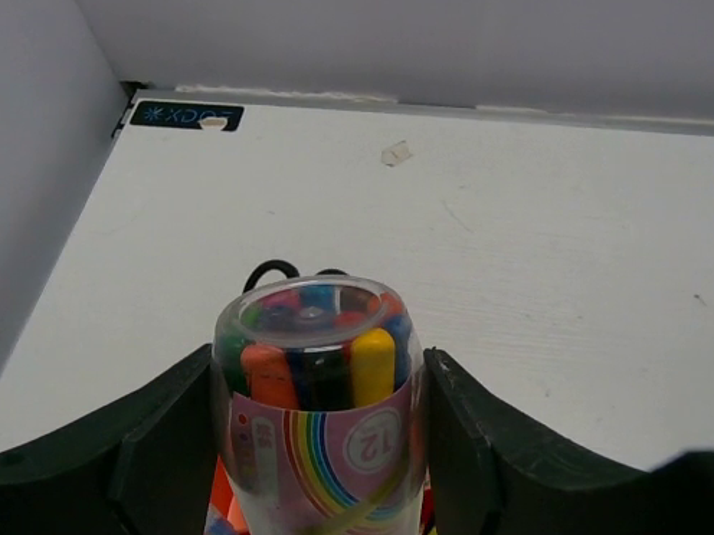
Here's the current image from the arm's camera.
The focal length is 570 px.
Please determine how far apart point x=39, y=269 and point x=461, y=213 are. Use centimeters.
36.6cm

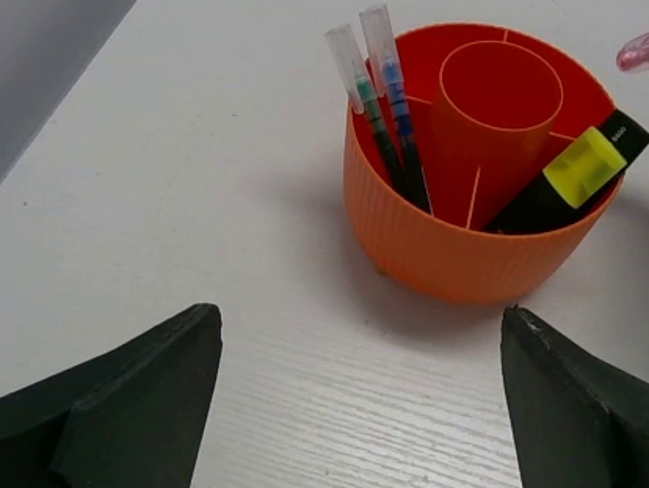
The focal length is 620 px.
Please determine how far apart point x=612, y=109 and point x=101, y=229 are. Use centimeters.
30.6cm

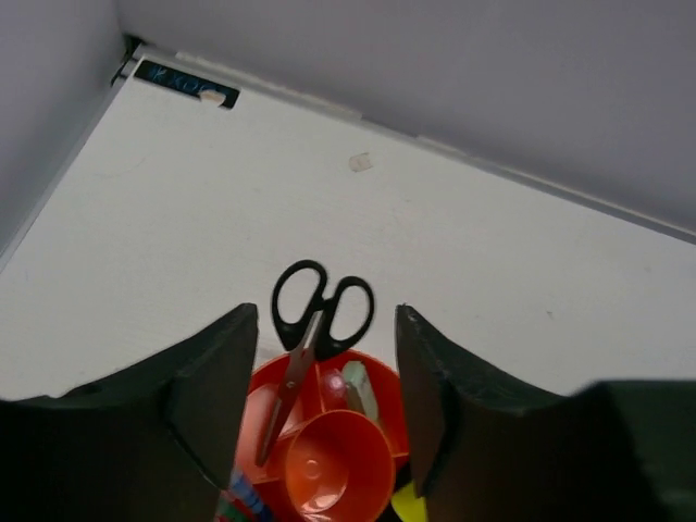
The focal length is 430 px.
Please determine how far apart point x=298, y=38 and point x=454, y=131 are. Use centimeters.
21.5cm

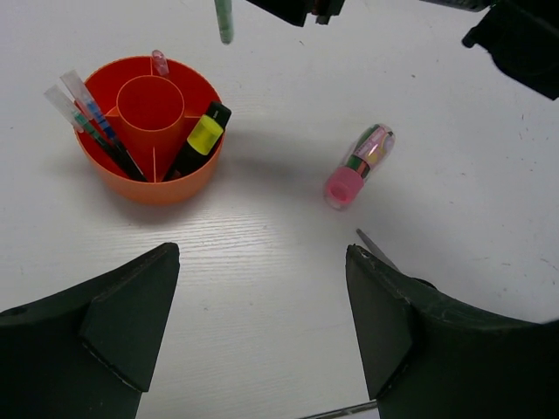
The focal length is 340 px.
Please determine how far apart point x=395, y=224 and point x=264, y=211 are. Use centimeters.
19.4cm

